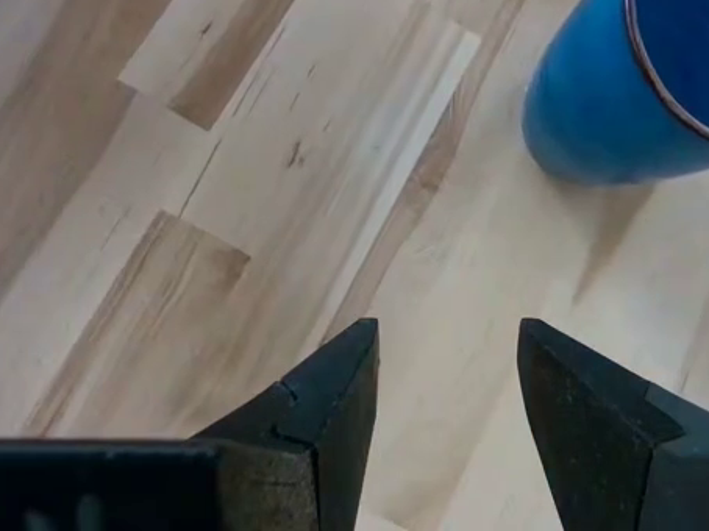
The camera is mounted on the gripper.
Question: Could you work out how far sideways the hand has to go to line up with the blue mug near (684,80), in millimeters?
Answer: Should be 118 mm to the right.

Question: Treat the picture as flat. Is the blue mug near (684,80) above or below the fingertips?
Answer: The blue mug near (684,80) appears above the fingertips in the picture.

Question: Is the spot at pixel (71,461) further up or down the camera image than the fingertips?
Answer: The spot at pixel (71,461) is further down in the camera image.

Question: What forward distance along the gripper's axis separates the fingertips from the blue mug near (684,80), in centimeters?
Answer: Still 15 cm.

